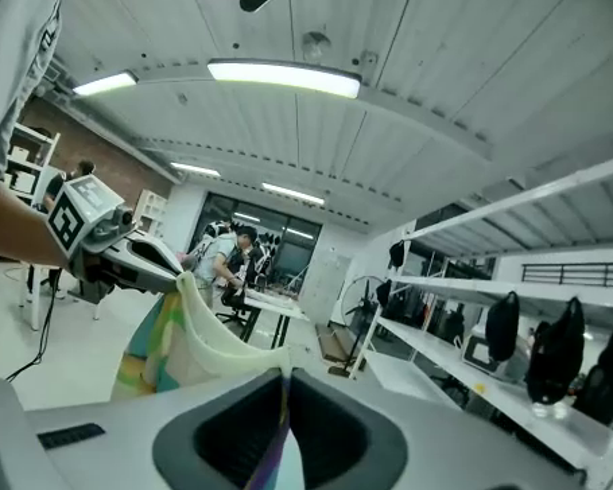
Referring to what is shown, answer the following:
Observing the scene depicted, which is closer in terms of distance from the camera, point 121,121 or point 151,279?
point 151,279

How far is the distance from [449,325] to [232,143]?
425.7 centimetres

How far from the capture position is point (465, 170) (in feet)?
6.24

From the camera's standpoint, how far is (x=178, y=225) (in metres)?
4.72

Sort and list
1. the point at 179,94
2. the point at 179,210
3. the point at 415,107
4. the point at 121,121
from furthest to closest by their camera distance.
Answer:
the point at 179,210, the point at 121,121, the point at 179,94, the point at 415,107

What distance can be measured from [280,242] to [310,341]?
2.58 metres

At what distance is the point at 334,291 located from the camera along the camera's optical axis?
15.125ft

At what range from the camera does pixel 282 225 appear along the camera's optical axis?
517.5cm

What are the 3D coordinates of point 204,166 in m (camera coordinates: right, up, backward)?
(-2.023, 1.643, -3.743)

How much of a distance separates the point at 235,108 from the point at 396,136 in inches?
74.33

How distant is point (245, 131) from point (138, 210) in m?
3.46

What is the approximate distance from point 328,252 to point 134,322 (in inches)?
156.22

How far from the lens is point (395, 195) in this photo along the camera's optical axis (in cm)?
323.2

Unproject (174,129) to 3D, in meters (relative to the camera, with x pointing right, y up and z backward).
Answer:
(-2.210, 2.070, -2.922)

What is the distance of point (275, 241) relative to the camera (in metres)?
5.11

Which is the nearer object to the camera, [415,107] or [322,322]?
[415,107]

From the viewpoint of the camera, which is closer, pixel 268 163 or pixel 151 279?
pixel 151 279

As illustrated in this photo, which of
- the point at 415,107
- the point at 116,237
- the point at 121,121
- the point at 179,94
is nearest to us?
the point at 116,237

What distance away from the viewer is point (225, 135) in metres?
2.88

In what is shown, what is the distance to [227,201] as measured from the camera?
515.2 centimetres

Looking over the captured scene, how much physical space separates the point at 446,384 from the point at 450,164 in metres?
2.64

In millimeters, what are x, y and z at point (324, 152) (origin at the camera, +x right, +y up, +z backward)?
(253, 1278, -2753)

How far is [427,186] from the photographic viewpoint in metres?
2.62
